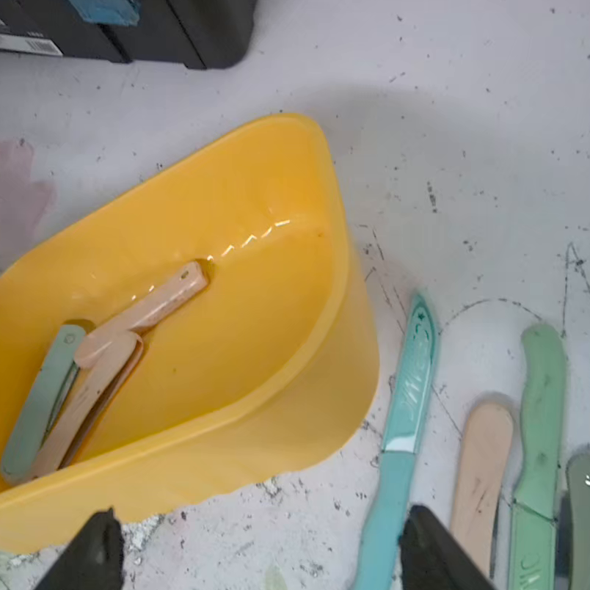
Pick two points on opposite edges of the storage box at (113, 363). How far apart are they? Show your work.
Physical span ≈ 17.0 cm
Endpoints: (69, 226), (163, 514)
Span in the image = √((163 - 69)² + (514 - 226)²) = 303 px
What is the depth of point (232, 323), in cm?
29.4
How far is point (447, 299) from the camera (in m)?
0.29
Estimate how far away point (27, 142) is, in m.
0.41
